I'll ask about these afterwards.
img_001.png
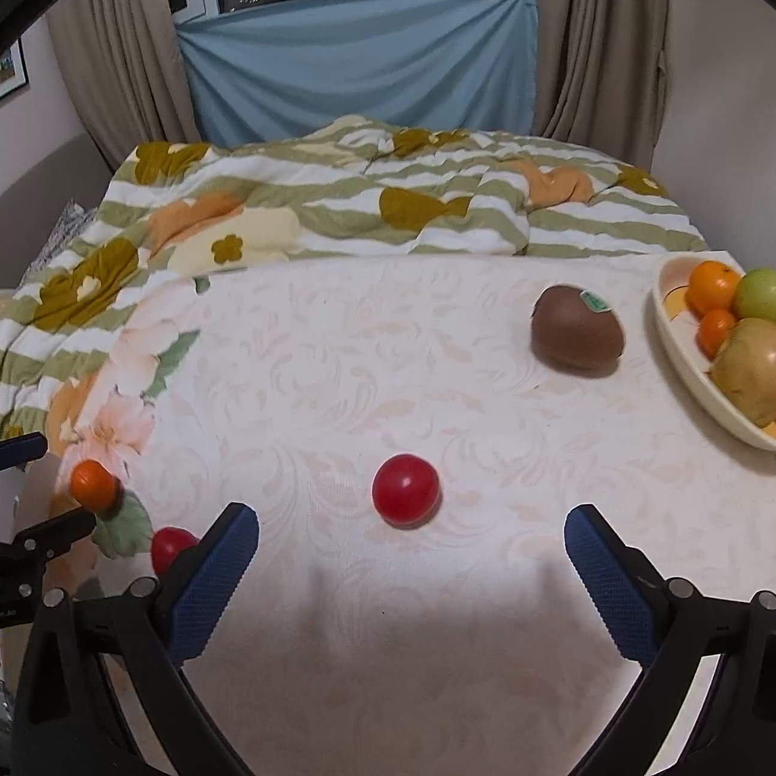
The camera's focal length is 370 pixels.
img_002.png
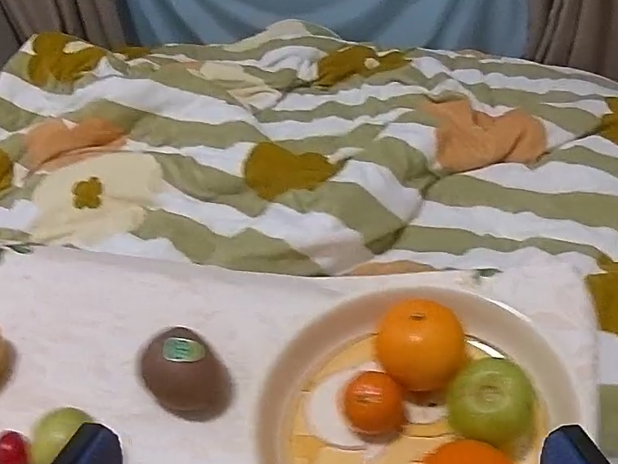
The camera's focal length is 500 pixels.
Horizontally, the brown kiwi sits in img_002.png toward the left.
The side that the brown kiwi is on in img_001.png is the right.
